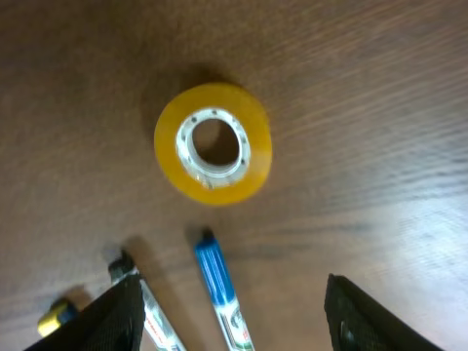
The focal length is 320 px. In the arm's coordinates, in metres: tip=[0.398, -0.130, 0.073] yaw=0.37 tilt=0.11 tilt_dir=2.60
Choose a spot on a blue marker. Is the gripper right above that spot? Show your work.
Blue marker: at (208, 253)
Going straight down, the gripper lands at: (246, 203)
Gap right in the image ≈ -0.020 m
Gap up in the image ≈ -0.033 m
Image right, in the arm's axes = (cos(yaw), sin(yaw)) = (cos(0.37), sin(0.37)) = (0.932, 0.362)
Image up, in the arm's axes = (-sin(yaw), cos(yaw)) = (-0.362, 0.932)
Move = gap right × image right + gap up × image up = -0.020 × (0.932, 0.362) + (-0.033) × (-0.362, 0.932) = (-0.007, -0.038) m
Goal = tip + move = (0.398, -0.130) + (-0.007, -0.038) = (0.391, -0.168) m
Distance to move = √((-0.007)² + (-0.038)²) = 0.039 m
Lined up (within 0.02 m)? 0.039 ≥ 0.02, so no
